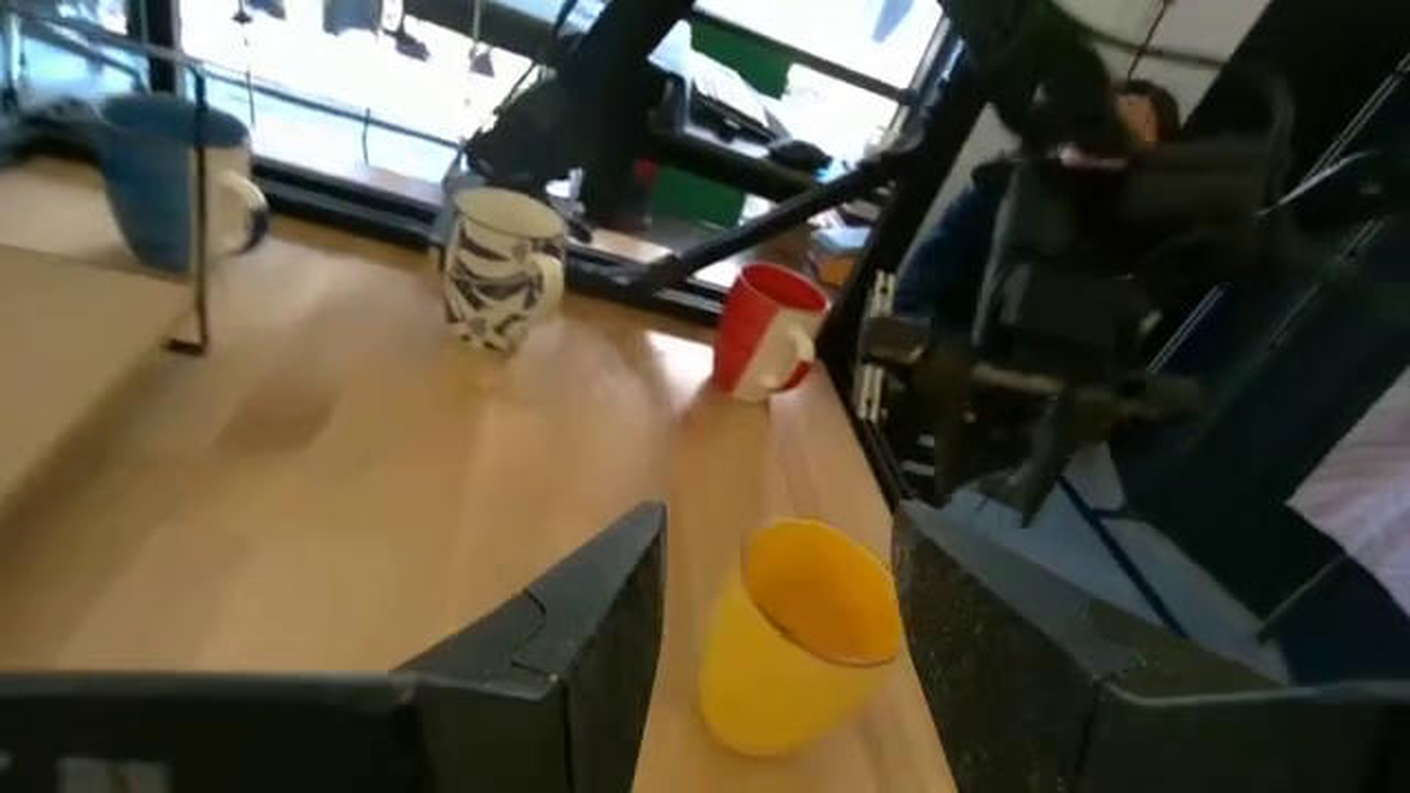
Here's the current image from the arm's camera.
> Which direction, right or left, must x grow across the image so that the patterned mug located at [501, 265] gets a larger x than the red mug located at [776, 305]?
left
> Tapping the blue mug located at [144, 120] on its right side as the camera sees it: will that move the blue mug located at [144, 120] away from the patterned mug located at [501, 265]?
yes
> If a flashlight at the red mug located at [776, 305] were aimed straight at the blue mug located at [144, 120], which way across the photo would its beam point, left or right?
left
> If fog creeps into the image from the top edge, which of the blue mug located at [144, 120] or the patterned mug located at [501, 265] is swallowed first?
the blue mug
